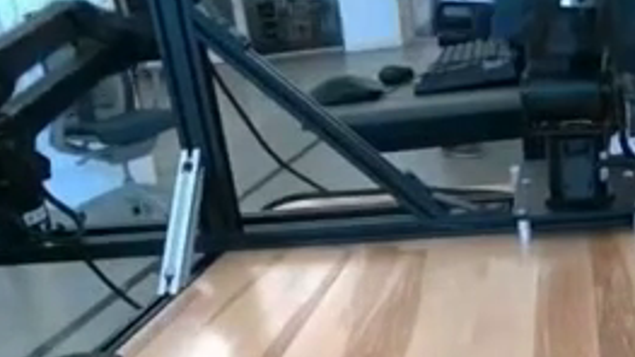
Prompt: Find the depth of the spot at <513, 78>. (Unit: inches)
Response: 45.4 inches.

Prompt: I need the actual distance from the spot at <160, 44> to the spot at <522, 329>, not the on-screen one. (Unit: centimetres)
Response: 43.9 centimetres.

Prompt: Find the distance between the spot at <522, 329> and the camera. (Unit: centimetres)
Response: 52.8 centimetres.

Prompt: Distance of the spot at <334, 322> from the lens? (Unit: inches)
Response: 23.4 inches.

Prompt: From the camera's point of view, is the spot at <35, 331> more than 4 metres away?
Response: No.

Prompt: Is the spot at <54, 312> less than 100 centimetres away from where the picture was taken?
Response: No.

